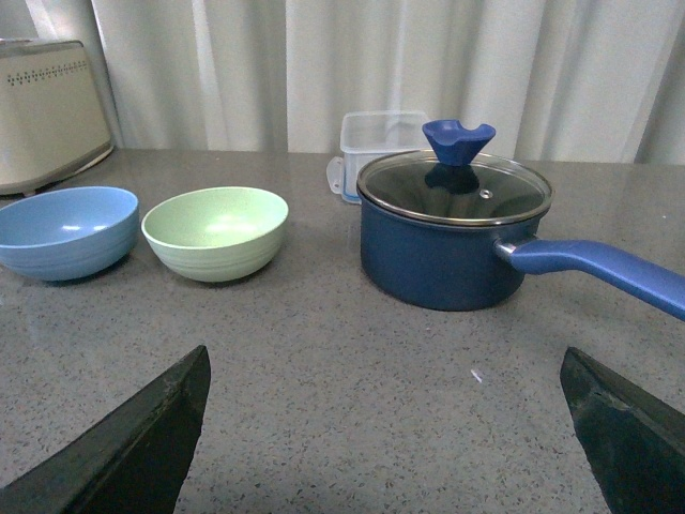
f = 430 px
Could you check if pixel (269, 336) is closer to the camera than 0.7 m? Yes
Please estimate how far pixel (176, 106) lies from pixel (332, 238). 0.471 m
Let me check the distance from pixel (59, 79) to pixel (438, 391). 0.681 m
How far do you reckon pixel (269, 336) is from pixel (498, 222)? 0.194 m
